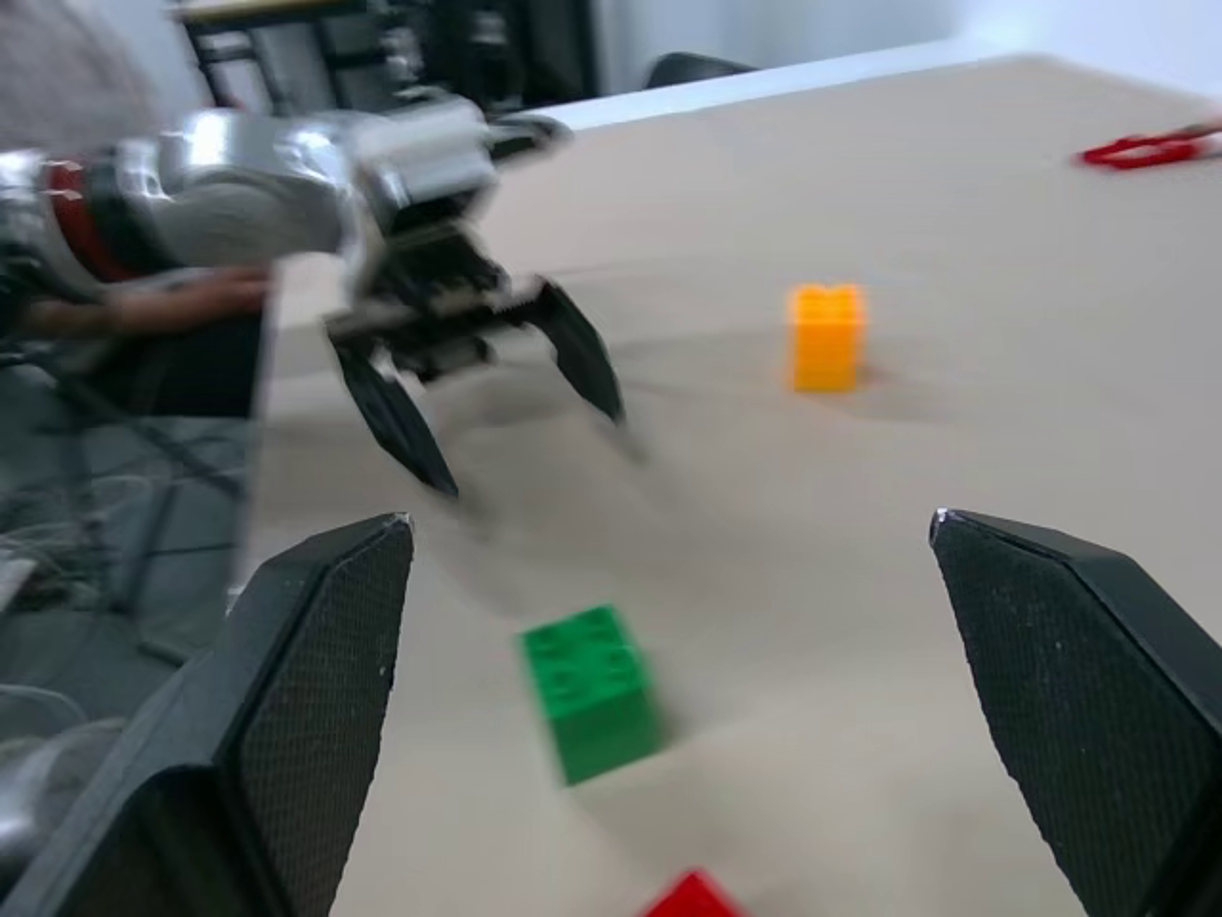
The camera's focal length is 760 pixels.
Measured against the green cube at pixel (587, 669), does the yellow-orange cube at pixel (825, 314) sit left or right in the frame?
right

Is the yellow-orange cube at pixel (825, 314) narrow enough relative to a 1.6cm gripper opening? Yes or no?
no

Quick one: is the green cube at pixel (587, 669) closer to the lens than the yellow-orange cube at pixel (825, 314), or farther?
closer

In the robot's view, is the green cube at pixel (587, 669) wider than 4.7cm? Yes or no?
no

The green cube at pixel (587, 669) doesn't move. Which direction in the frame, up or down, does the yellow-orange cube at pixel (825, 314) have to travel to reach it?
down

